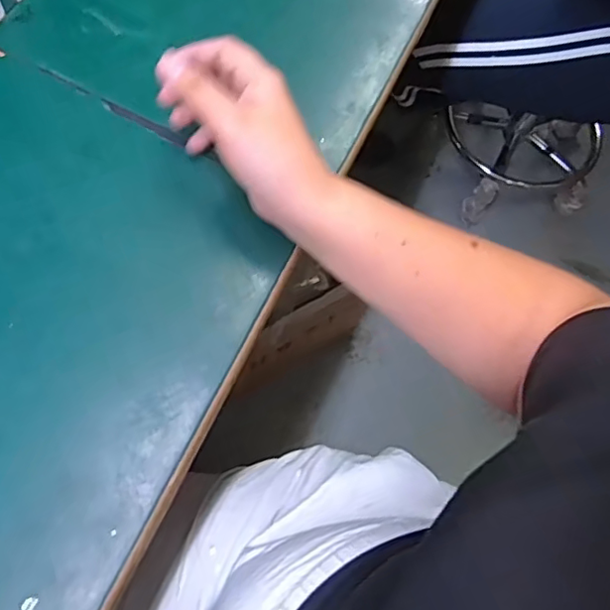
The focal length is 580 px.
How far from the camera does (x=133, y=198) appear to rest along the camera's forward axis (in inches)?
15.17

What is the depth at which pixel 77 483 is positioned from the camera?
1.097ft

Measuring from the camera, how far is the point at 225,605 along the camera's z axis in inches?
15.29

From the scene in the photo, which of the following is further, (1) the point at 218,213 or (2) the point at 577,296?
(1) the point at 218,213

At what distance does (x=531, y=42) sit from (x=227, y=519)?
28.95 inches

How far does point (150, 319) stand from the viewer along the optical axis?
36.6 cm

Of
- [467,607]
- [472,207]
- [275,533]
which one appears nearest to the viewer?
[467,607]

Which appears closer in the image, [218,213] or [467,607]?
[467,607]

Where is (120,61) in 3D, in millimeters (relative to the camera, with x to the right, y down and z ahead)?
(-143, -189, 415)

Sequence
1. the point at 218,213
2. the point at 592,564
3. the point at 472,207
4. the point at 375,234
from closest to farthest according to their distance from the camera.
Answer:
the point at 592,564 < the point at 375,234 < the point at 218,213 < the point at 472,207

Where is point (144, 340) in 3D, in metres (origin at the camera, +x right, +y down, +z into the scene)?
(-0.100, 0.020, 0.362)

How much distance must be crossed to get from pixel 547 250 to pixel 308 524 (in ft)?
3.30

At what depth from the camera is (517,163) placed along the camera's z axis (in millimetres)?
1233

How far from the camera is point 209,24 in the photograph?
43.8 centimetres

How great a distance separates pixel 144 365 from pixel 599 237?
1.14 meters

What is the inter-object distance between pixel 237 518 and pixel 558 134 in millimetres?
1212

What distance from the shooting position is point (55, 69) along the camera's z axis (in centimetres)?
40.4

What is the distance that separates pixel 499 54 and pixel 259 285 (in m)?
0.63

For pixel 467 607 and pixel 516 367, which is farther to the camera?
pixel 516 367

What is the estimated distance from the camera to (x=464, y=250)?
34.5 cm

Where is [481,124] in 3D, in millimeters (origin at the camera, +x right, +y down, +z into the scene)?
(380, -396, 1233)

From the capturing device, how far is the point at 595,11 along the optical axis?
0.78m
